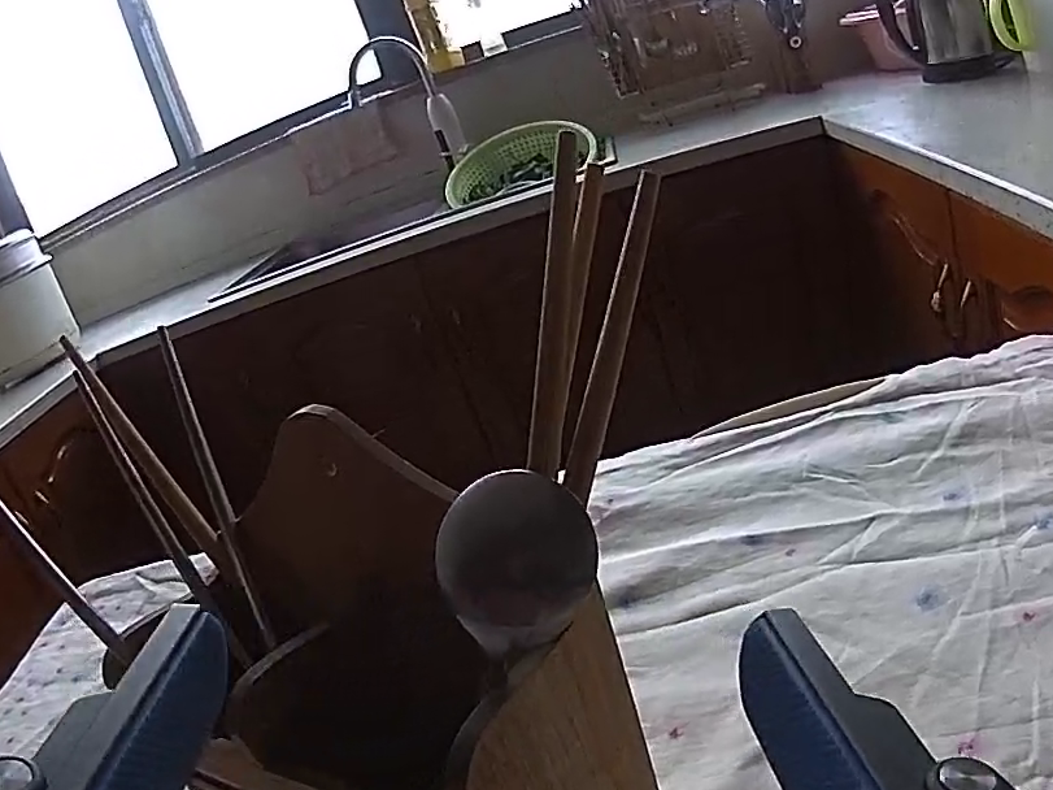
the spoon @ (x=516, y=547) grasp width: 4 cm.
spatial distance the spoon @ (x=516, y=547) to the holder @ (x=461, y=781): 5 cm.
